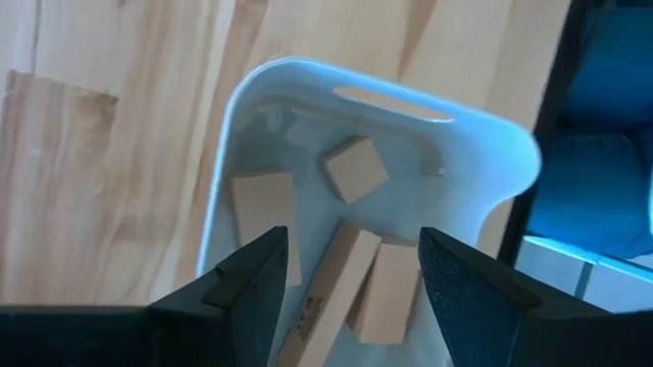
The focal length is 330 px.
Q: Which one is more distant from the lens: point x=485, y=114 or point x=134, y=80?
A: point x=134, y=80
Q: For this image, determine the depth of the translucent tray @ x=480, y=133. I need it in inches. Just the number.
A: 6.0
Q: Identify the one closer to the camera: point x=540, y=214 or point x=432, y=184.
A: point x=432, y=184
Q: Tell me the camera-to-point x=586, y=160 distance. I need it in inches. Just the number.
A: 16.8
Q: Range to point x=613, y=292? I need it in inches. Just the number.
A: 53.8
